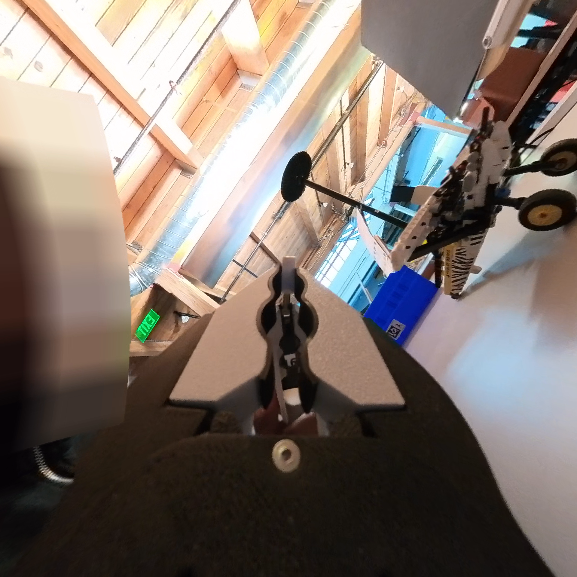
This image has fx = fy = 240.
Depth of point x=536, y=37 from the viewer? ~2.13 m
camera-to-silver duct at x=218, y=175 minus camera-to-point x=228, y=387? ~2.30 m
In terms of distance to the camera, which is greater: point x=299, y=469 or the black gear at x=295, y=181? The black gear at x=295, y=181
